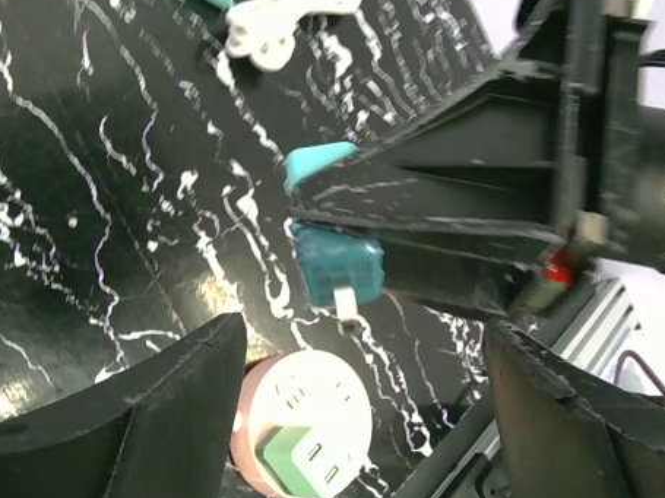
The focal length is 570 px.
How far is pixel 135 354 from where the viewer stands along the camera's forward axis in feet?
1.165

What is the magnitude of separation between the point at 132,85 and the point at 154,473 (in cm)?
35.9

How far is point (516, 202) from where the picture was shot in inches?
6.61

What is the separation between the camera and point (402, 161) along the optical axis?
0.177 m

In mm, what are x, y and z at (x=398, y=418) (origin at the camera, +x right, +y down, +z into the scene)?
(55, 141, 467)

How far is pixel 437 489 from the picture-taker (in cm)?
48.6

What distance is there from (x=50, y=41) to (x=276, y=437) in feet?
0.934

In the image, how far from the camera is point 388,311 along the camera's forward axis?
0.488 metres

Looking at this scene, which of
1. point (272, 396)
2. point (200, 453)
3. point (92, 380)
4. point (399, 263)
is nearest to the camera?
point (200, 453)

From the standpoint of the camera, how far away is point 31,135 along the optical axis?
35.1cm

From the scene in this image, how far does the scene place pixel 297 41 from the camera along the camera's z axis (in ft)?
1.637

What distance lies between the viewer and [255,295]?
415 millimetres

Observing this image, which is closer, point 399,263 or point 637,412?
point 637,412

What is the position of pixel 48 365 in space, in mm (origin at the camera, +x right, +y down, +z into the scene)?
(-158, 65, 326)

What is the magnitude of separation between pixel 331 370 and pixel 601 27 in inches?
11.43

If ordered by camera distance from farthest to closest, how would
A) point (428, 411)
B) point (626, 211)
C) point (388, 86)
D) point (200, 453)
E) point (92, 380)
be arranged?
point (388, 86), point (428, 411), point (92, 380), point (626, 211), point (200, 453)

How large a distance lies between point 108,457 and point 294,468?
270mm

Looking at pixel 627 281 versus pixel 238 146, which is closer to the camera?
pixel 238 146

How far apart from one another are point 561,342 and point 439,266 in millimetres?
497

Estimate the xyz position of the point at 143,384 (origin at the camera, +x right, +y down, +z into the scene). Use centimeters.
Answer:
(-3.2, 2.3, 9.8)

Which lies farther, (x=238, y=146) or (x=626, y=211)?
(x=238, y=146)

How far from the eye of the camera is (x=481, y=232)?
0.157 metres

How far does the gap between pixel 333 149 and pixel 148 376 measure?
10.8cm
